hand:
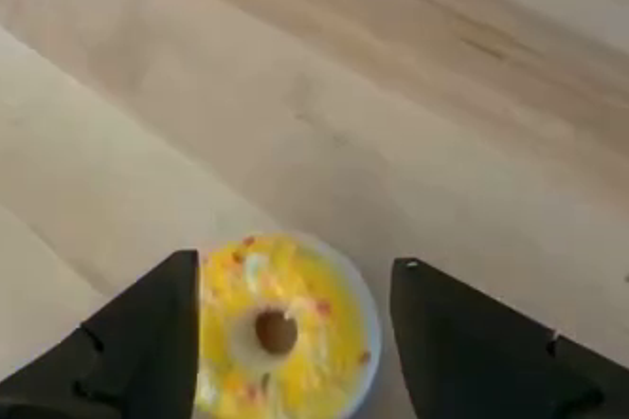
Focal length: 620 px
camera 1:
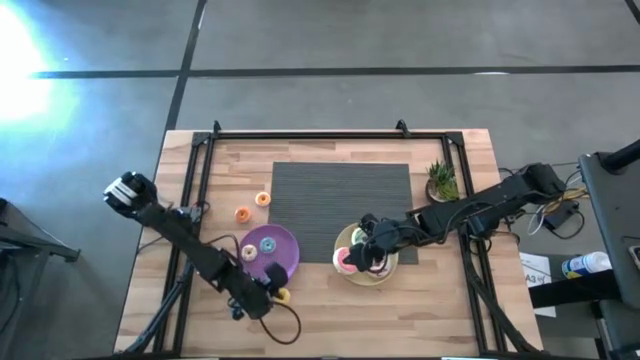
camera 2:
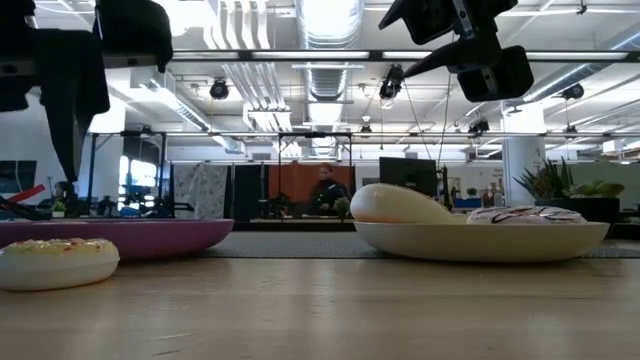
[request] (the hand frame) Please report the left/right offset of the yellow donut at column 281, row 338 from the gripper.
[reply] Left: 0.2 cm
